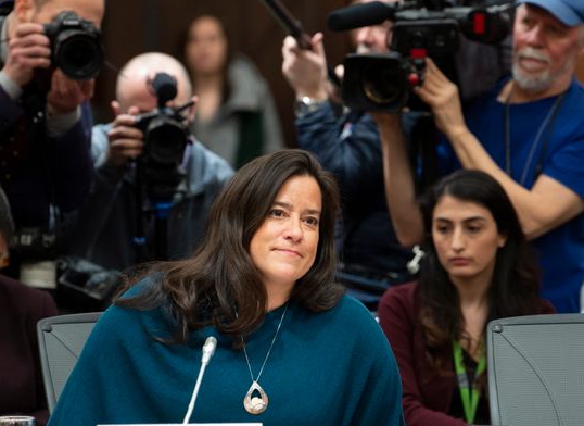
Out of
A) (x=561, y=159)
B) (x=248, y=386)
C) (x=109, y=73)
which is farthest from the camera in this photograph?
(x=109, y=73)

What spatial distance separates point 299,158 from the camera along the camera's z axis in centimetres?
572

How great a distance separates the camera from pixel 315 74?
823 cm

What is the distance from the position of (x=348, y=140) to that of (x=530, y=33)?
636 millimetres

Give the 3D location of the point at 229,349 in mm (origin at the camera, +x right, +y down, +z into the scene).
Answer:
(-127, 276, 5517)

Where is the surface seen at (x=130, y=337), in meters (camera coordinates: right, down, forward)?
(-0.32, 0.25, 5.47)

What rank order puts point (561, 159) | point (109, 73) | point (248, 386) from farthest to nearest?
point (109, 73), point (561, 159), point (248, 386)

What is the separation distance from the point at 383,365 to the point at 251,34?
8.68 meters

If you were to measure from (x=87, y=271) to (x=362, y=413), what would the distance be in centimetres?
220

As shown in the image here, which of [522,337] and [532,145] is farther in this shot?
[532,145]

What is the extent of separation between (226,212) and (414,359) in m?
1.75

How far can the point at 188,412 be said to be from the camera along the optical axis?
503cm

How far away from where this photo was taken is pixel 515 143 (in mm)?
7913

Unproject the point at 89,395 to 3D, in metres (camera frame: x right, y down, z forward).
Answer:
(-0.40, 0.36, 5.42)

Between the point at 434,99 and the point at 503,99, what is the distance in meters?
0.39

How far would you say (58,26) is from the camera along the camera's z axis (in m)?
7.22

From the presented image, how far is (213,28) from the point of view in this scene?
12655 mm

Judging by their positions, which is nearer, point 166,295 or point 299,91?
point 166,295

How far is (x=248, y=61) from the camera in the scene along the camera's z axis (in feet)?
44.3

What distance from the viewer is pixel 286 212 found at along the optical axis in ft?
18.5

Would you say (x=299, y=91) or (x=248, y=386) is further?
(x=299, y=91)

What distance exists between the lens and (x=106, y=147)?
8588 mm

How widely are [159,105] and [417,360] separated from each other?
121cm
